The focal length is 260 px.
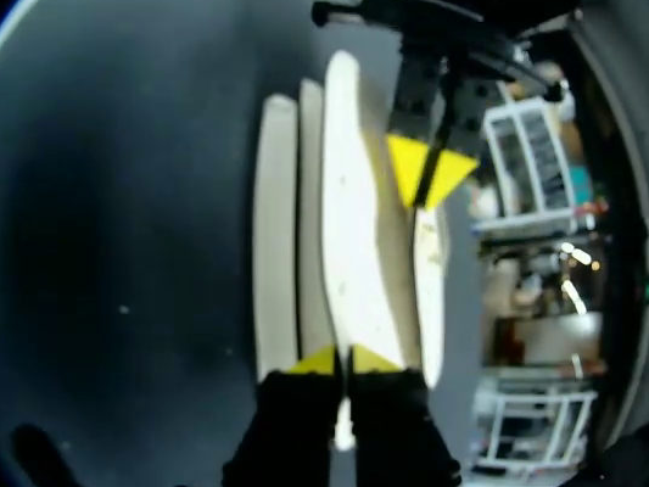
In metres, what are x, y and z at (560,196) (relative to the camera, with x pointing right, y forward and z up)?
(2.262, 1.697, 0.469)

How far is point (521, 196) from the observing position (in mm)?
2118

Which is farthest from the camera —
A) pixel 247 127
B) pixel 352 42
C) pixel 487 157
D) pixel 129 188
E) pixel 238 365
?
pixel 487 157

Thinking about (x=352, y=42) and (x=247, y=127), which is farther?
(x=352, y=42)

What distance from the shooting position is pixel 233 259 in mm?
125

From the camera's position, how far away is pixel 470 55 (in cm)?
8.9

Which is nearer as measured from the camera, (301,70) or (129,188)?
(129,188)

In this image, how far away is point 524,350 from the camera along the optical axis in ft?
9.448

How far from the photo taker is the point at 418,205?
0.134m

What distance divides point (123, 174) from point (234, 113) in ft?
0.241

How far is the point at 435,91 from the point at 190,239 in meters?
0.139

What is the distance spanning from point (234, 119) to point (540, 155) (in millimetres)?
2875

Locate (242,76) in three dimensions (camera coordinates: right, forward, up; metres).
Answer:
(-0.055, 0.138, 0.109)

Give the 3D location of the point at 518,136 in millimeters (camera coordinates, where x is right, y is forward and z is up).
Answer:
(2097, 2085, 1191)

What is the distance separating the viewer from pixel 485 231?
2.541m

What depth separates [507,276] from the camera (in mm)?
2926

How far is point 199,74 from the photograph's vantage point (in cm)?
11.6

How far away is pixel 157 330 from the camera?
0.300 ft

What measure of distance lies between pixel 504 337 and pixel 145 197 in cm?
446.7

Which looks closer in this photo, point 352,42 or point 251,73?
point 251,73

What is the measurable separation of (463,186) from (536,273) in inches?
133.70

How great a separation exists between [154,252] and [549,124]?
120.73 inches

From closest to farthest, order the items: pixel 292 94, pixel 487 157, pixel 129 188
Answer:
pixel 129 188
pixel 292 94
pixel 487 157
